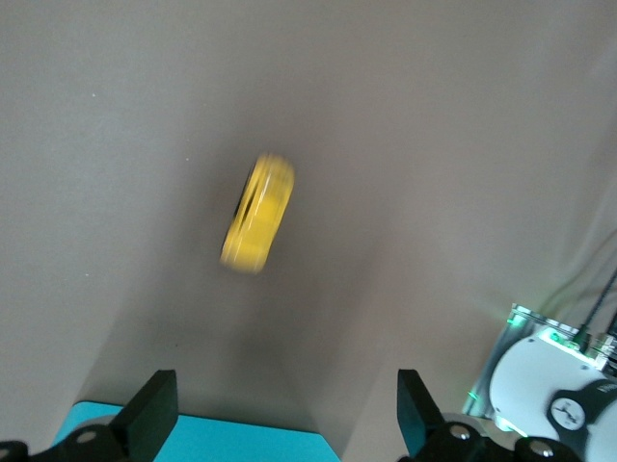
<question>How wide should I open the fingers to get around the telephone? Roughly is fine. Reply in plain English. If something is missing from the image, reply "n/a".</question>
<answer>n/a</answer>
<question>Find the car and give the pixel. If something is missing from the image, reply "n/a".</question>
<answer>(258, 213)</answer>
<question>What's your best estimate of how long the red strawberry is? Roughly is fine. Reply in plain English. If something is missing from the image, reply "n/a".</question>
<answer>n/a</answer>
